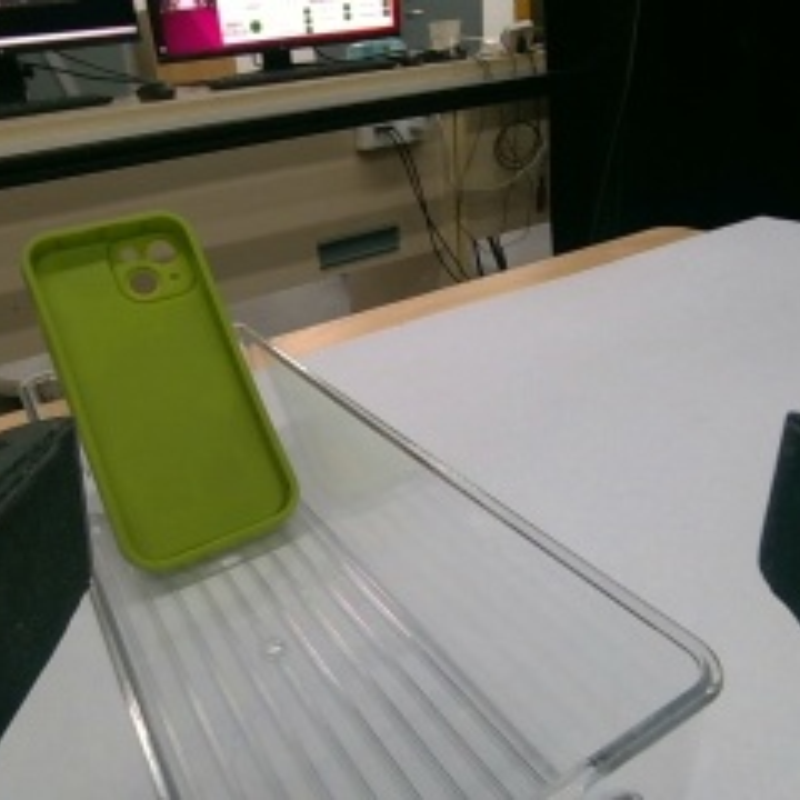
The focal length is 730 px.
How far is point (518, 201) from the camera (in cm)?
180.5
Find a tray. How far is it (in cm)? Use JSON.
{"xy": [398, 655], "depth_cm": 24.0}
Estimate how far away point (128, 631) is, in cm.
26.4
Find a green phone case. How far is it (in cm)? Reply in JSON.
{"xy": [198, 491], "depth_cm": 29.8}
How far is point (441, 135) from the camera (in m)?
1.633
